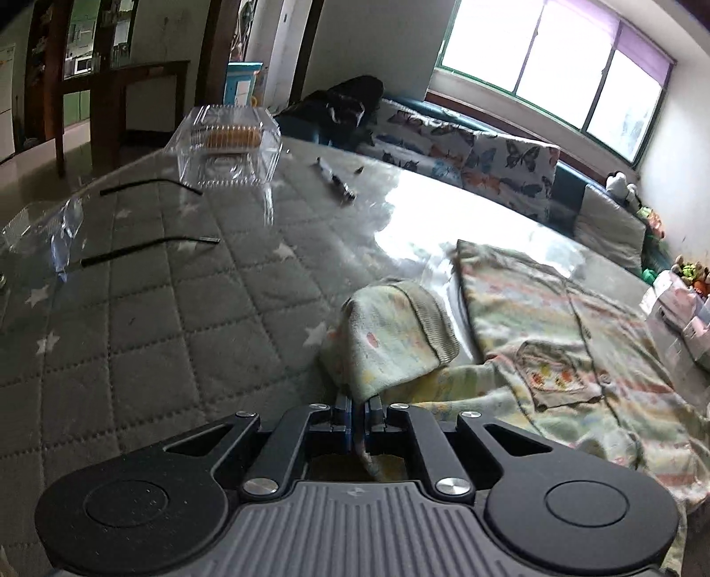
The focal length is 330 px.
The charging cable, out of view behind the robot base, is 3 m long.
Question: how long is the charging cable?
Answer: 3 m

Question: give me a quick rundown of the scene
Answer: A black gripper is at a table with a grey quilted, star-patterned cover, and its jaws are at the sleeve of a striped pastel garment. Eyeglasses, a clear plastic container and a dark pen-like item are also on the table. Behind it are a sofa with butterfly-print fabric, a bright window and some plush toys.

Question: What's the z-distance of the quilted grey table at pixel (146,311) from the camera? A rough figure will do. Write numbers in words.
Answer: eight inches

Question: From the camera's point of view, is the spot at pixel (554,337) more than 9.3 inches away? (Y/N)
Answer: Y

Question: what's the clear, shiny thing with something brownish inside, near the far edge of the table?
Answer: It's a clear plastic container with something tan and ridged inside.

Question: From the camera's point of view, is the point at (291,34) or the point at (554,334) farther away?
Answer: the point at (291,34)

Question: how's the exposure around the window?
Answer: Blown out, with glare on the table

